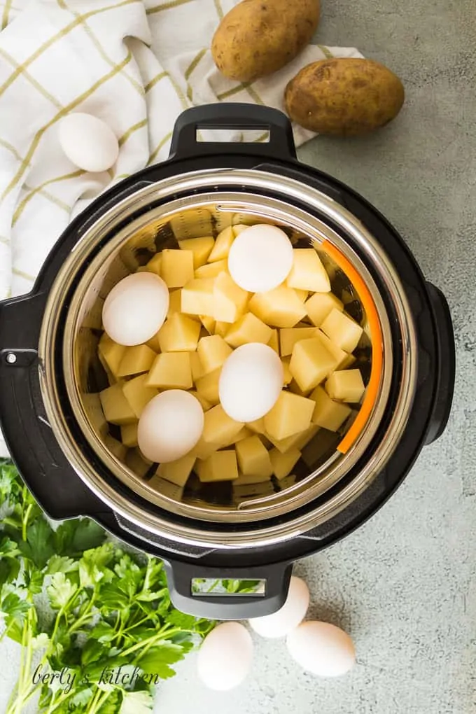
1. need width of the diced potato cube near (x=278, y=307)
Measure in centimetres. Digits only.
3.0
2. What width must the gripper clear to close on the white egg near (x=250, y=382), in centimetres? Digits only.
4.4
3. how wide is the cubed potato near (x=311, y=362), more than 5.8 cm?
Nope.
4. The stainless steel inner pot near (x=134, y=255) less wide than 50 cm?
Yep.
5. Judging by the image, how wide do you think the whole potato near (x=343, y=96) is, in centimetres? Digits only.
6.2
